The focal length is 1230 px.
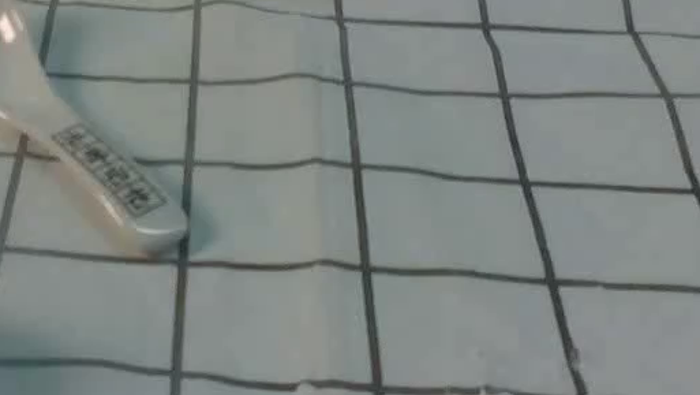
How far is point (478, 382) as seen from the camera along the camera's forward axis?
0.31 metres

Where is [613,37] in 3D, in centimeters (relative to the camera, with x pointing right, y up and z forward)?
(8.8, 5.4, 43.0)

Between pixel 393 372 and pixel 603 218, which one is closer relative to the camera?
pixel 393 372

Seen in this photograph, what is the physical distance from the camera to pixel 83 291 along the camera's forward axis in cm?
31.3

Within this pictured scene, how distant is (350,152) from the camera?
0.37 metres

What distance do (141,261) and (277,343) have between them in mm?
45

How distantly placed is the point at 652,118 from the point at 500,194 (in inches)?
2.63

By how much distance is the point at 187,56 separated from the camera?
395 millimetres

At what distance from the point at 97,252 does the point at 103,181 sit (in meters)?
0.02

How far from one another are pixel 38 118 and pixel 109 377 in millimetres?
97

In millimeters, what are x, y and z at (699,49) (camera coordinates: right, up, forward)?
(115, 49, 430)

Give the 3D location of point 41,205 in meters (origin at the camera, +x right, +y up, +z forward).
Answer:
(-0.085, -0.002, 0.334)

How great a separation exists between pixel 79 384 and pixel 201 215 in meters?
0.07

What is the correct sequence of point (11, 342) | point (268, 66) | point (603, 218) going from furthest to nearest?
point (268, 66), point (603, 218), point (11, 342)

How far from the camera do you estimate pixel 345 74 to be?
1.301ft

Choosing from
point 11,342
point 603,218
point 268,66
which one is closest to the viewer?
point 11,342

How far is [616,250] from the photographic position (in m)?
0.35

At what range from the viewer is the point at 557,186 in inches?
14.42

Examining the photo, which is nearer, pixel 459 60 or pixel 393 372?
pixel 393 372

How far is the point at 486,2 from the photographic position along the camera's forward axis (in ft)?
1.44

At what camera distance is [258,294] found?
32.0cm

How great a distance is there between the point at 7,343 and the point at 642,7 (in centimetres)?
25.9
